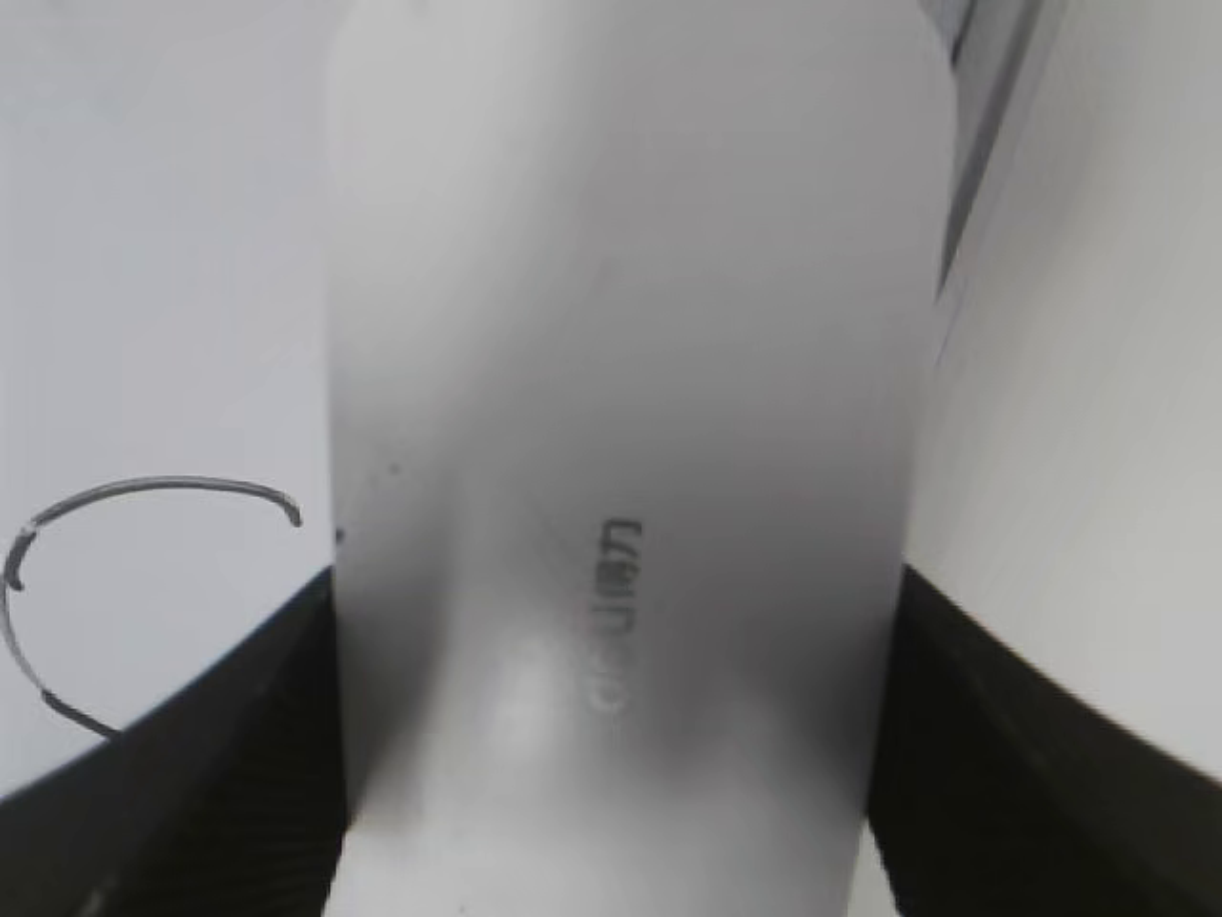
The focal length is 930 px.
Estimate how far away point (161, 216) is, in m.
0.204
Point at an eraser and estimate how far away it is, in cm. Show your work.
Position in the image: (631, 383)
Edges: (333, 458), (911, 458)
Apparent size = 911 - 333 = 578 px
Physical size: about 6.3 cm
Distance from the camera = focal length * physical size / apparent size = 930 * 6.3 / 578 = 10.1 cm
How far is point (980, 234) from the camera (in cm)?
20.4
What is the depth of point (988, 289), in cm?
20.7
